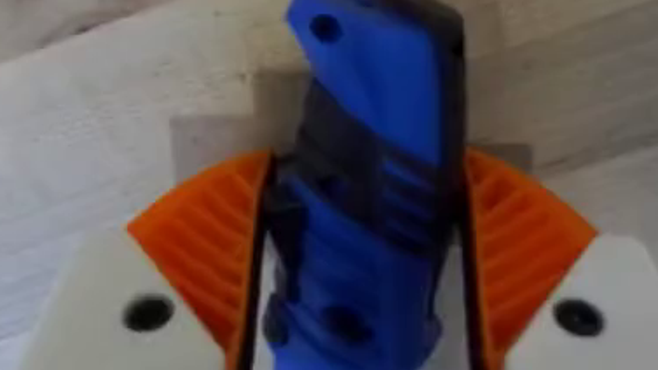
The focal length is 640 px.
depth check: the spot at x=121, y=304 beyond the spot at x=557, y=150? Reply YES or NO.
NO.
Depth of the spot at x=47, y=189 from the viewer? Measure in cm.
Around 20.6 cm.
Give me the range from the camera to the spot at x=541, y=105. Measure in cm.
Somewhere near 18.3 cm.
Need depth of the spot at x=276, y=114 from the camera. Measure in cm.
18.8 cm or so.
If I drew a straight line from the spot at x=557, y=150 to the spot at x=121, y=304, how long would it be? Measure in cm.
Just about 13.4 cm.
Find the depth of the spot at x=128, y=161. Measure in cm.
Looks like 19.9 cm.
